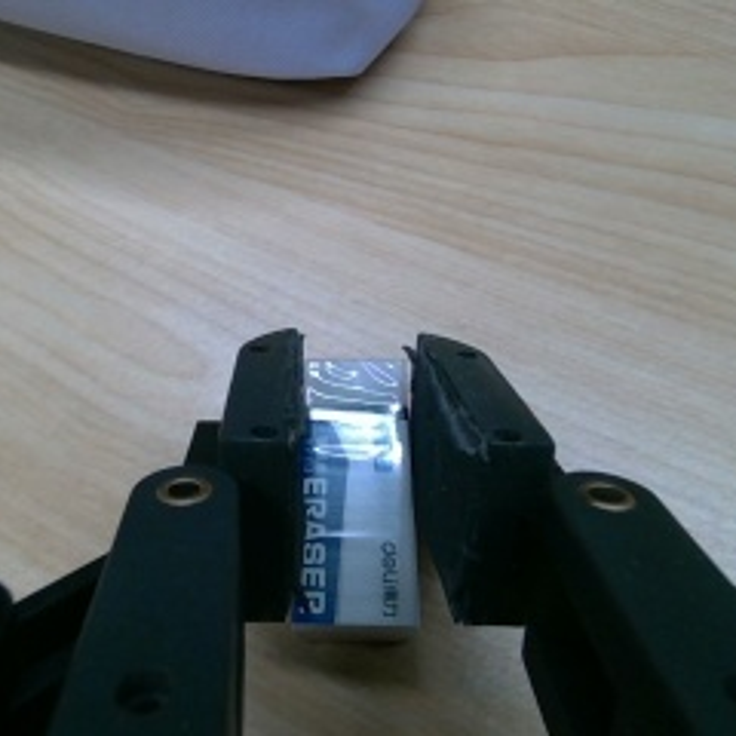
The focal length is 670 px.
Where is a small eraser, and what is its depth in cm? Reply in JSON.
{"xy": [354, 596], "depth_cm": 7.8}
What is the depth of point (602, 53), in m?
0.167
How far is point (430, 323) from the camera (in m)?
0.128
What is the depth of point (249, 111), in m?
0.162
